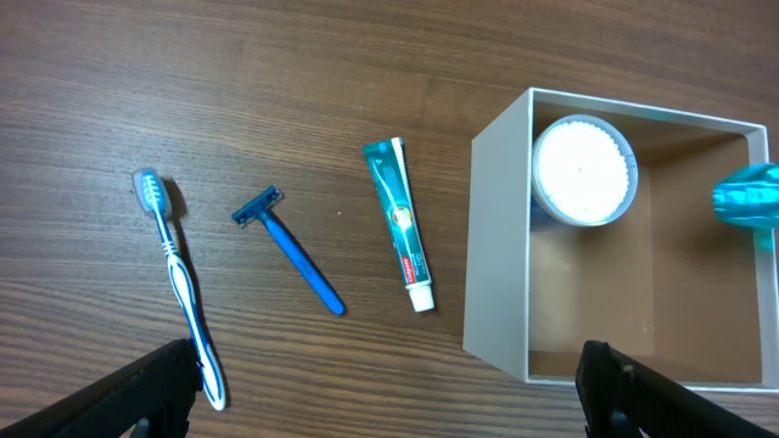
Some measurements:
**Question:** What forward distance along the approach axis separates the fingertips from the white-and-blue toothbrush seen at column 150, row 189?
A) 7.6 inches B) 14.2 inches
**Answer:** A

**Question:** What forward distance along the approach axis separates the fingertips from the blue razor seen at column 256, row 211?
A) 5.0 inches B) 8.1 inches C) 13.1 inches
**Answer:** B

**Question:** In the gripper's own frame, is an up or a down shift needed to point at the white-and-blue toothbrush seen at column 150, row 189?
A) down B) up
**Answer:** A

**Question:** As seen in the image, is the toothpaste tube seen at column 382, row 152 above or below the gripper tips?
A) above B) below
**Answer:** A

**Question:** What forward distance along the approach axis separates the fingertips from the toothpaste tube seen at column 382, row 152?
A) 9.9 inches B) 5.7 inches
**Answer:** A

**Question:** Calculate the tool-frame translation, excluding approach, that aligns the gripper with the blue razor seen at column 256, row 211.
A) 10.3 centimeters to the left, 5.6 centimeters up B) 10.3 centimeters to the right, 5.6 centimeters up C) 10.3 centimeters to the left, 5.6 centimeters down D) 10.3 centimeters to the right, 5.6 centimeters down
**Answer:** C

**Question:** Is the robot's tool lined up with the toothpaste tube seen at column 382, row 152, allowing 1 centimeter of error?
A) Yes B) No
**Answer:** B

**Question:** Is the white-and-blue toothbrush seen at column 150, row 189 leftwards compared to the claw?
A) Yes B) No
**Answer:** A

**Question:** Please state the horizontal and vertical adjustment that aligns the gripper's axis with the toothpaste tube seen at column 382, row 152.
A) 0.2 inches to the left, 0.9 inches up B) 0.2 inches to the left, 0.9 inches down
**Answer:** B

